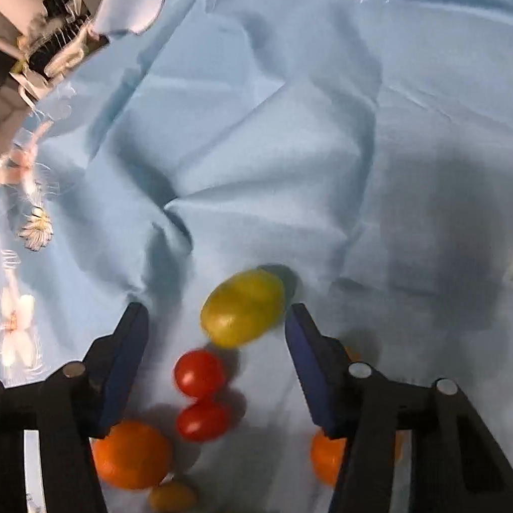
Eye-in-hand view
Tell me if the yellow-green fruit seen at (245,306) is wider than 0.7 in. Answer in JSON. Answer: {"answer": true}
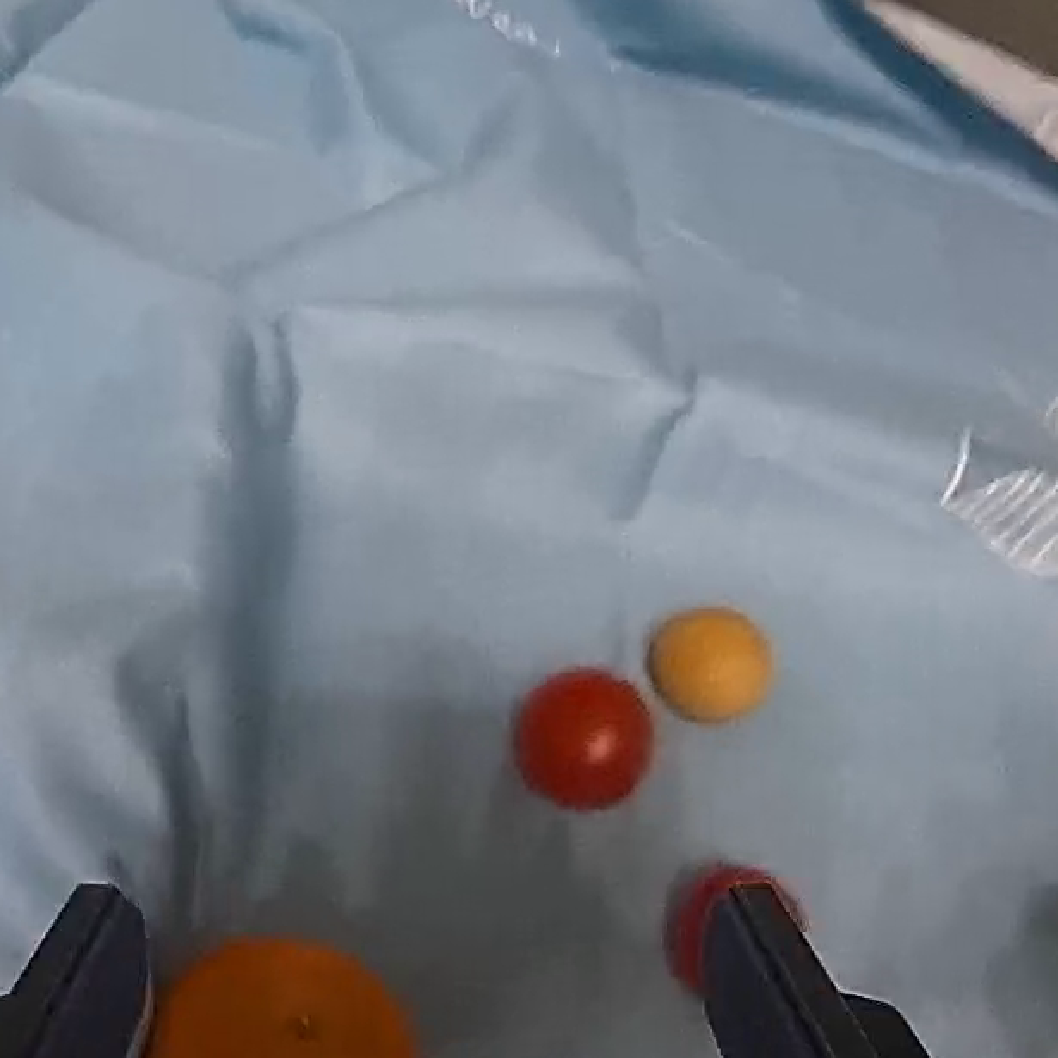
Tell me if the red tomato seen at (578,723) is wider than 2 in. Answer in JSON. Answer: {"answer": false}
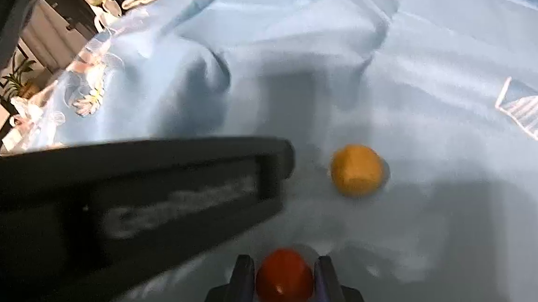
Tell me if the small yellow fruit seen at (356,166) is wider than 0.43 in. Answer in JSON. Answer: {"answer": true}
